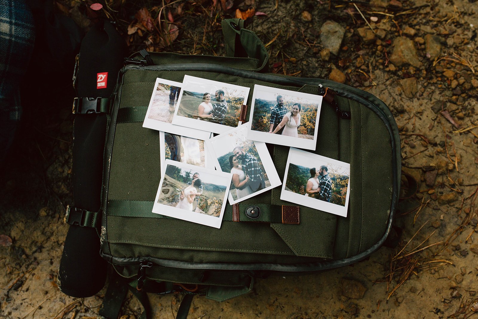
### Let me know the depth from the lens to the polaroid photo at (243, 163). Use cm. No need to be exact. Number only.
54

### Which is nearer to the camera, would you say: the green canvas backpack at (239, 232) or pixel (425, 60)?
green canvas backpack at (239, 232)

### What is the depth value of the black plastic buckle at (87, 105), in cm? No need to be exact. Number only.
58

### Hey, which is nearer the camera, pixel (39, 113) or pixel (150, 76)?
pixel (150, 76)

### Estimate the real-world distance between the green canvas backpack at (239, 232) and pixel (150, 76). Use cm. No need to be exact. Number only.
28

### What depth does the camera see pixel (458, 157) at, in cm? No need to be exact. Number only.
69

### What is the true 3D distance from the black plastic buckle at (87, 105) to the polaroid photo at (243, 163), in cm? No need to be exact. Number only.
27

